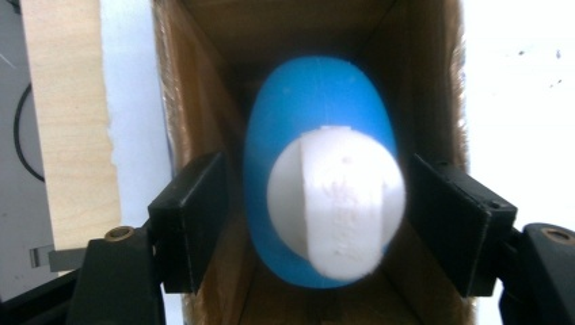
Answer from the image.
Q1. Would the white cap go between two walls 5 centimetres apart?
A1. Yes.

Q2. how far away is the white cap from the camera in this shot
Report lengths in cm. Digits only.
A2. 6.0

